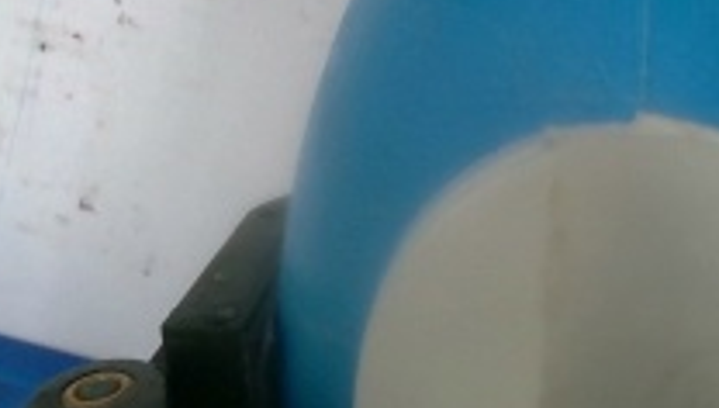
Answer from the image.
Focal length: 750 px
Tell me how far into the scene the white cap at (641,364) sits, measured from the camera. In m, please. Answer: 0.054
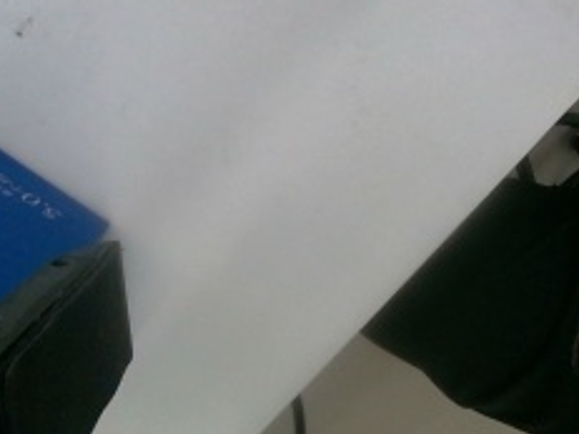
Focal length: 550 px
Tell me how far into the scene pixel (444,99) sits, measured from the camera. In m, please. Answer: 0.266
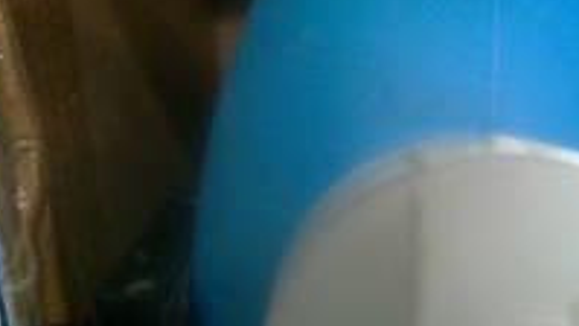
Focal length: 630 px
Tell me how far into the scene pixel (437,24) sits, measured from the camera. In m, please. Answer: 0.070
